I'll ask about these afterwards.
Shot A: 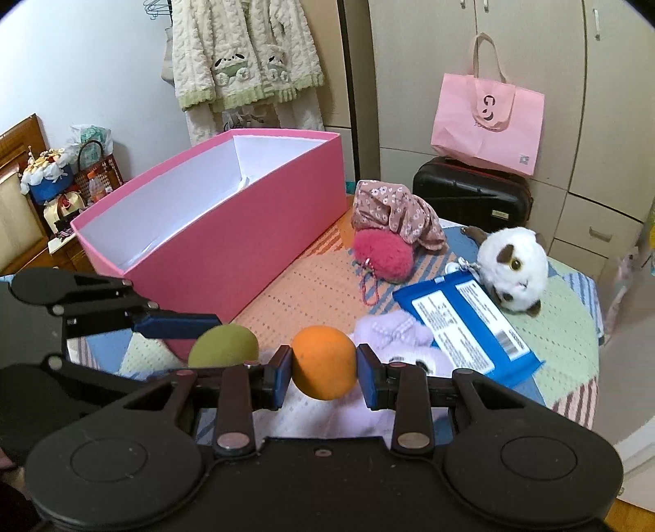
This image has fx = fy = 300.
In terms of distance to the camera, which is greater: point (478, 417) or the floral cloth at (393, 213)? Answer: the floral cloth at (393, 213)
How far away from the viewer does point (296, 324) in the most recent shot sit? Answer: ~0.272 metres
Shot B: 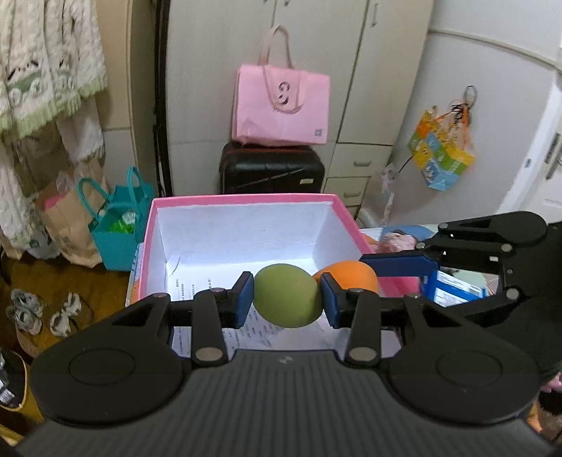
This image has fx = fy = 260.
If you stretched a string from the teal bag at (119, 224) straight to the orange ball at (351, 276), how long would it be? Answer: ~0.918 metres
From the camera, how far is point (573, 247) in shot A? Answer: ~0.814 metres
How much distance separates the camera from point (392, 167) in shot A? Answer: ~1.063 metres
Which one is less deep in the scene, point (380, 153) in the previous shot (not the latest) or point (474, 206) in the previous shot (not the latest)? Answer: point (474, 206) in the previous shot (not the latest)
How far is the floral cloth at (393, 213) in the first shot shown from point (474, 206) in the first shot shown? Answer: ~0.609 metres
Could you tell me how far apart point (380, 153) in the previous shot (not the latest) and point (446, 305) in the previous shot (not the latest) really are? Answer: ~0.963 metres
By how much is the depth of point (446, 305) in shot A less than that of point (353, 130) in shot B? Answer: 0.850 metres
